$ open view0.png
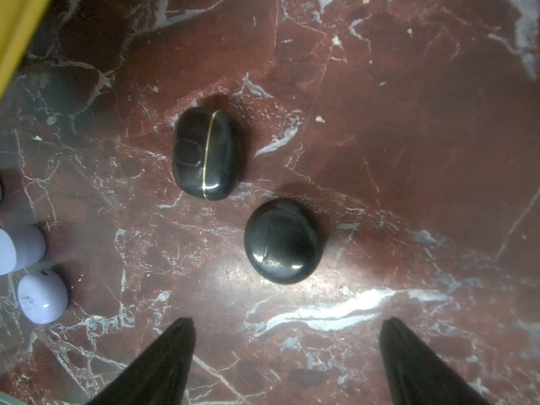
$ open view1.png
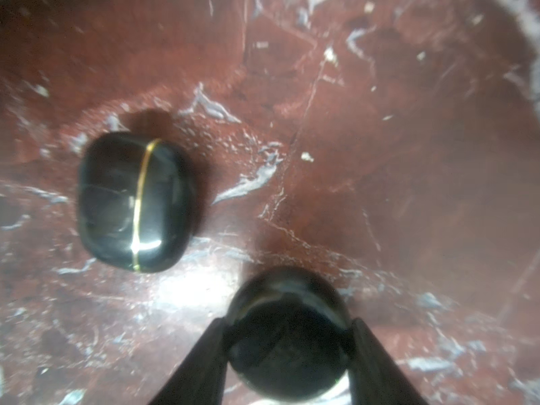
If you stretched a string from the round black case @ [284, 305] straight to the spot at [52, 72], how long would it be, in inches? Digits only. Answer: 5.5
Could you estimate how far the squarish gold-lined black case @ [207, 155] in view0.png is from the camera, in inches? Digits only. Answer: 5.4
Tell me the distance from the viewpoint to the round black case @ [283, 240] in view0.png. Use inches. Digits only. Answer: 5.2
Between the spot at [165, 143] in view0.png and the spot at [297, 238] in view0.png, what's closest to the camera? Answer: spot at [297, 238] in view0.png
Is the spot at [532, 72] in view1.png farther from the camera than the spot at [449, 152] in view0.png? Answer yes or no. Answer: No.
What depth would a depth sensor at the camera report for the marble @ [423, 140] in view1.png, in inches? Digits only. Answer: 3.7
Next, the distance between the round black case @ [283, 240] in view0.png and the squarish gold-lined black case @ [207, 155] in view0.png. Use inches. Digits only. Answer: 2.6
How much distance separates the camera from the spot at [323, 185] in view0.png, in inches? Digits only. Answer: 5.5
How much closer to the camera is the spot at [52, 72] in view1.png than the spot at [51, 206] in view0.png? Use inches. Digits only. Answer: 5.0
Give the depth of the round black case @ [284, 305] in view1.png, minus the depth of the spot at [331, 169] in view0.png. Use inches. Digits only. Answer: -2.0
